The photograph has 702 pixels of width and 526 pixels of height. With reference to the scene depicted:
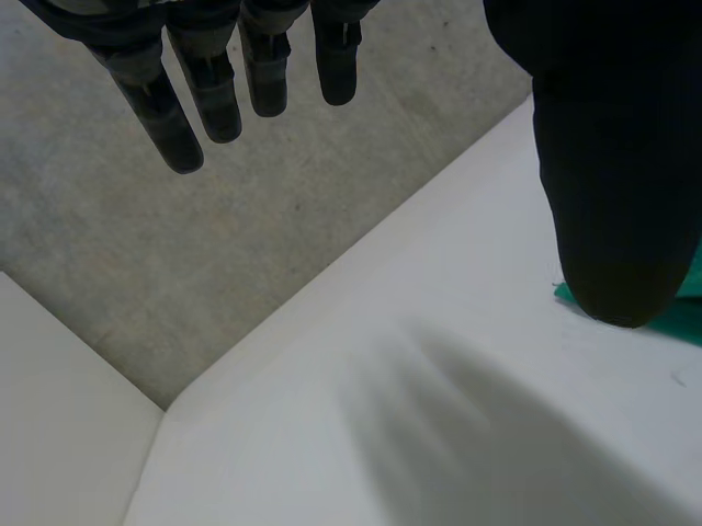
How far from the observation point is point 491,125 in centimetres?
68.1

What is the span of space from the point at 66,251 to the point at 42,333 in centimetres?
11.5

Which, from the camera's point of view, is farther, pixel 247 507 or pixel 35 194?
pixel 35 194

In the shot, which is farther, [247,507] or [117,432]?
[117,432]

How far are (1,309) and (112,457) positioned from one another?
0.22 m

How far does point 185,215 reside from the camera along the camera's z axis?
0.61m

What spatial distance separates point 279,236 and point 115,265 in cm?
23.3

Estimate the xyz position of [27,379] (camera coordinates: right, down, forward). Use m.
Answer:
(-0.359, 0.125, 0.473)

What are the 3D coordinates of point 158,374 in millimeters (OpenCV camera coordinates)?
(-293, 163, 648)

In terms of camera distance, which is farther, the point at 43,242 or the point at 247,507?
the point at 43,242

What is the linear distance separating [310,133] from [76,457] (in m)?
0.49

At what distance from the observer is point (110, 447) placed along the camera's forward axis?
1.639 ft

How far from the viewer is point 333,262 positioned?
668mm

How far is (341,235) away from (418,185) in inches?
5.64

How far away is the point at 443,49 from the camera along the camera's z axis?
2.104ft

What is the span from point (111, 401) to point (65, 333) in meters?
0.12

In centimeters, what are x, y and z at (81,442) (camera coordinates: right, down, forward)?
(-29.8, 19.4, 47.1)

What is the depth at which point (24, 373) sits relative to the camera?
0.48 meters

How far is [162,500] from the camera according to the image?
16.25 inches

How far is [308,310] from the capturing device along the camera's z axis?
57.5 cm

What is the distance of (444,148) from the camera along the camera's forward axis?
0.67 meters
